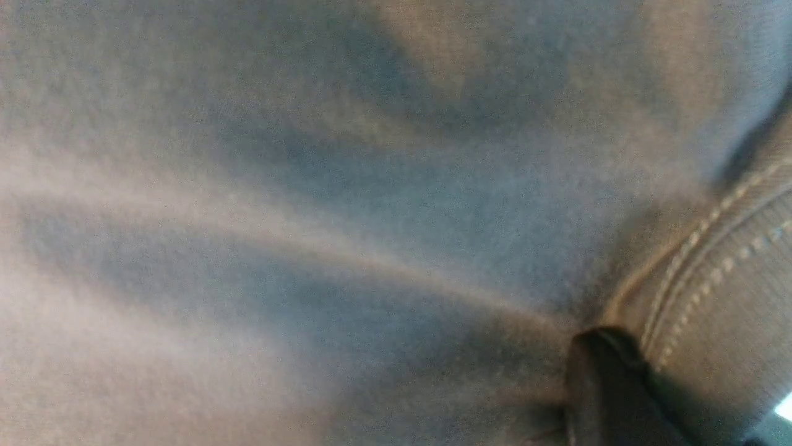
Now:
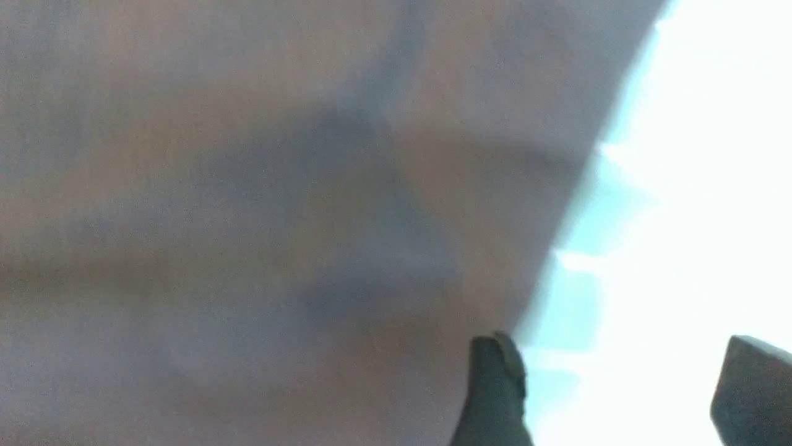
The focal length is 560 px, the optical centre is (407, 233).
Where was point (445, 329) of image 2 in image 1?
out of view
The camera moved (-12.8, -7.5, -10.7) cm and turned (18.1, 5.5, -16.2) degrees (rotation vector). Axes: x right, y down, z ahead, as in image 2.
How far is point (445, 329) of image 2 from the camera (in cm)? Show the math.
In image 1: out of view, so can't triangulate
Estimated depth: about 19.1 cm
